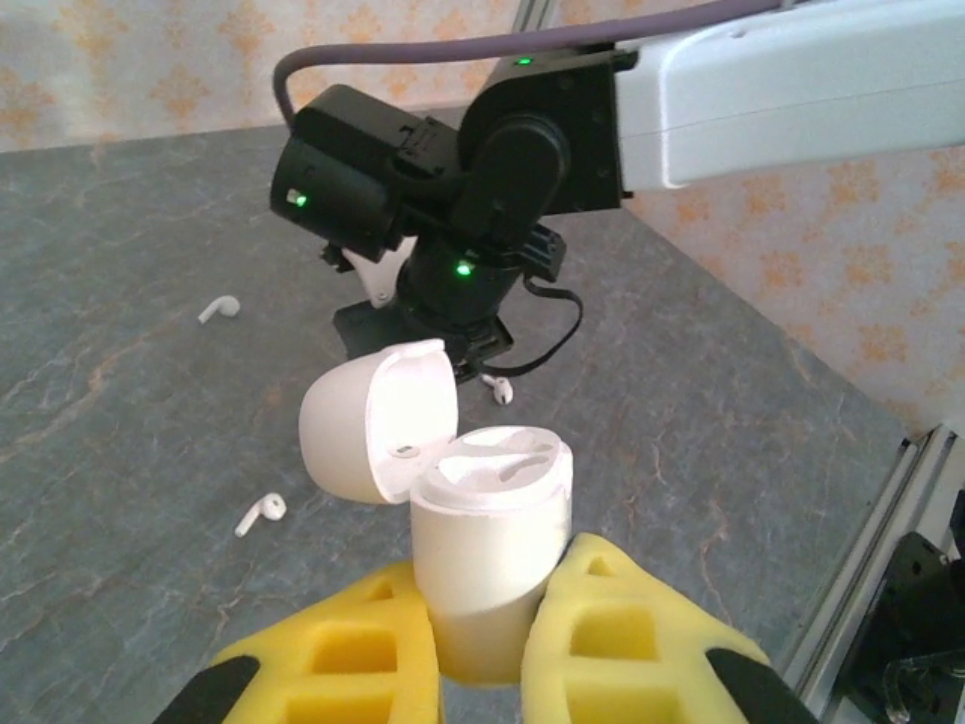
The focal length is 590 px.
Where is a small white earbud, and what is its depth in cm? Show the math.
Position in the image: (273, 506)
Edge pixels: (239, 524), (284, 501)
Size in the image = √((284 − 239)² + (524 − 501)²) = 51 px
Actual size ≈ 2.9 cm
Depth = focal length × actual size / size in the image = 590 × 2.9 / 51 = 33.5 cm
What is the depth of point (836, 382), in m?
0.664
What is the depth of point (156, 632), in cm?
30.6
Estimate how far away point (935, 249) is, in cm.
61.9
